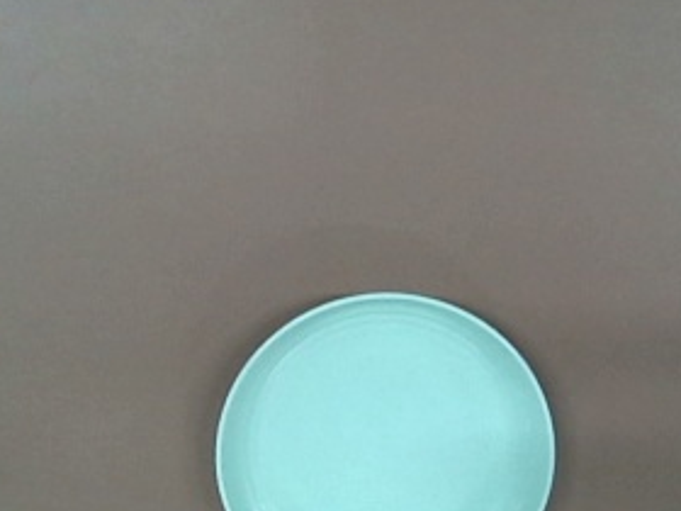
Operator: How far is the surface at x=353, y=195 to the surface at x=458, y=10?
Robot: 120 millimeters.
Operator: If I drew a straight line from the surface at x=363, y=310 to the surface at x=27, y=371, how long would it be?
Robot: 206 millimeters.
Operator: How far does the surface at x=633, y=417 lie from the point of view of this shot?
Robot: 562 millimeters.
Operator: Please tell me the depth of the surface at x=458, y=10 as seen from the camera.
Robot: 533 millimeters.
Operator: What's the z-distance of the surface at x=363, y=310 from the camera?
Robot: 549 millimeters.
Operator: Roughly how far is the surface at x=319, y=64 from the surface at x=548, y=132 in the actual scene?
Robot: 137 millimeters.
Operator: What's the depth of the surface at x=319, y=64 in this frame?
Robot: 540 millimeters.
